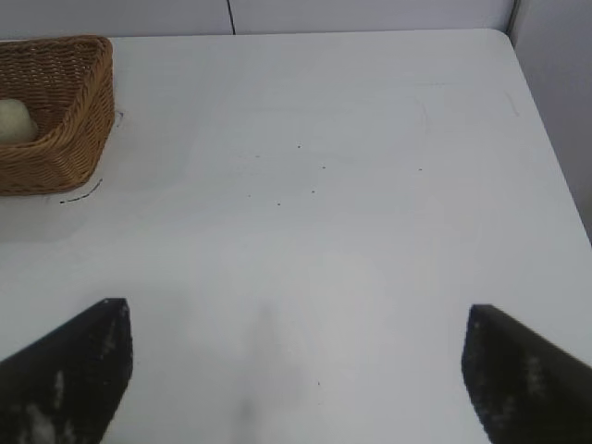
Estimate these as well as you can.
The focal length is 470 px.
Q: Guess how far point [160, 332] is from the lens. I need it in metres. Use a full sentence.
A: The camera is separated from point [160, 332] by 0.381 metres.
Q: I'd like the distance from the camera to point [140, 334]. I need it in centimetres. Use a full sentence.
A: The distance between the lens and point [140, 334] is 38.0 centimetres.
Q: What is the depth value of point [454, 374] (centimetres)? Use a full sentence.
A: In this image, the depth of point [454, 374] is roughly 34.9 centimetres.
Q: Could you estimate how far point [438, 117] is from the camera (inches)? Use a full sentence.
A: The camera is separated from point [438, 117] by 21.6 inches.
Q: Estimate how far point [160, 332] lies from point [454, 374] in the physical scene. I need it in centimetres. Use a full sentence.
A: The direct distance between point [454, 374] and point [160, 332] works out to 22.7 centimetres.
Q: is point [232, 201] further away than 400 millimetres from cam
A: Yes.
